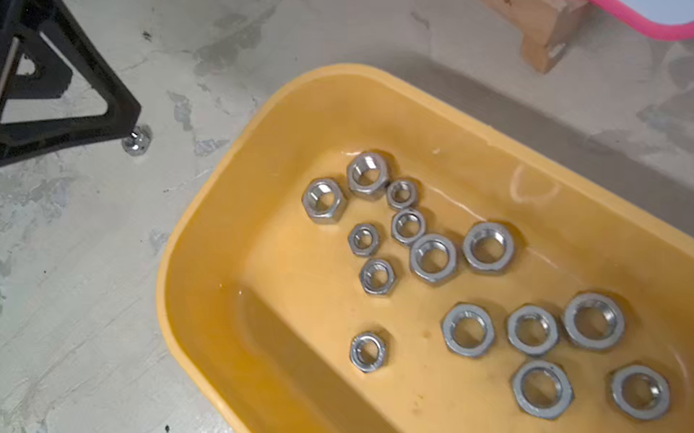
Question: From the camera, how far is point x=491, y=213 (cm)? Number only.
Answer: 27.0

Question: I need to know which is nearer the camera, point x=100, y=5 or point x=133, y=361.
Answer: point x=133, y=361

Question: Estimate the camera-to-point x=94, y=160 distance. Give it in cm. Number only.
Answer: 37.4

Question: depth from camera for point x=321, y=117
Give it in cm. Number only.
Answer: 27.9

